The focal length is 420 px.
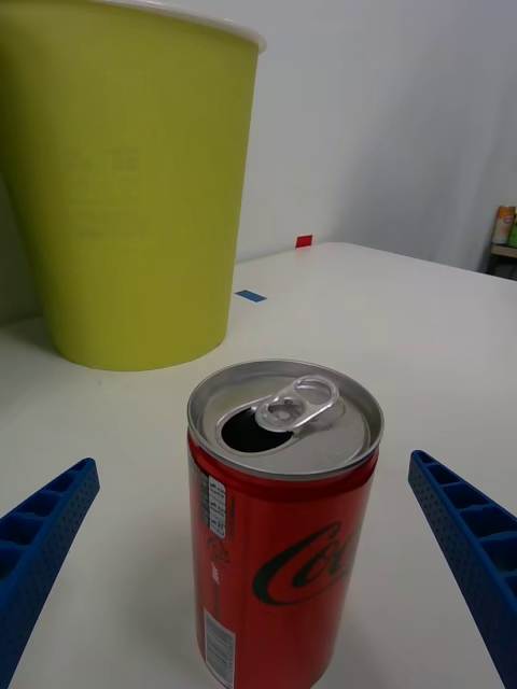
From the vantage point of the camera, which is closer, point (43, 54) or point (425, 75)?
point (43, 54)

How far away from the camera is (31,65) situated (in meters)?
0.23

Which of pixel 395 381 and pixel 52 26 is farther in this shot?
pixel 395 381

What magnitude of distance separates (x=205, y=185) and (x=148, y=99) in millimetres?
63

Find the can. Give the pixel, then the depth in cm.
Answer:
[283, 529], 9.9 cm

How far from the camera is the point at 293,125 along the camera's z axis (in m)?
0.59

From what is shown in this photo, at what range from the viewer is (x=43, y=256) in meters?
0.30

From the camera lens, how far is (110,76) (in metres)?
0.23

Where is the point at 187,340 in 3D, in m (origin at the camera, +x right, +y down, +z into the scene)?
(-0.055, -0.005, 0.339)

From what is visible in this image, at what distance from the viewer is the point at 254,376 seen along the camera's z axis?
0.426 ft

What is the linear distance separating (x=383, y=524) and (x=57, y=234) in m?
0.27

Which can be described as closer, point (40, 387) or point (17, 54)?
point (17, 54)

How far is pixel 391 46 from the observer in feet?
2.24

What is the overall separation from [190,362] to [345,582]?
245 mm

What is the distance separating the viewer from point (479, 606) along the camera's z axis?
0.09 m

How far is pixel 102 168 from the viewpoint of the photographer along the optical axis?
0.833 ft

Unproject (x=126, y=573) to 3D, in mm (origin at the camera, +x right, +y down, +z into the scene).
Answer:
(-55, 96, 178)

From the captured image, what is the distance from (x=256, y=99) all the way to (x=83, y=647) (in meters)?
0.57
